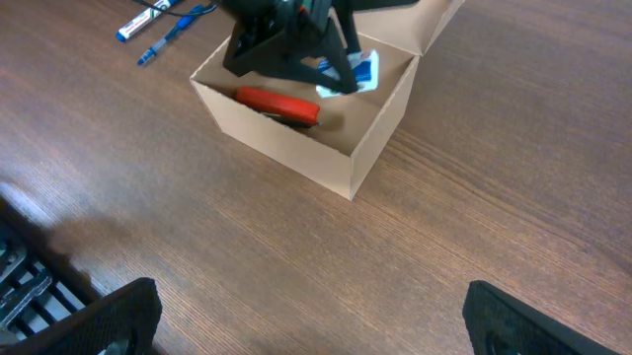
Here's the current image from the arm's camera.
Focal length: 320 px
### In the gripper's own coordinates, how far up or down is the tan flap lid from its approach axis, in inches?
Up 3.0 in.

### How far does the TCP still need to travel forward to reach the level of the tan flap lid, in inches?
About 11.8 in.

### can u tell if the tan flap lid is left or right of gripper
Right.

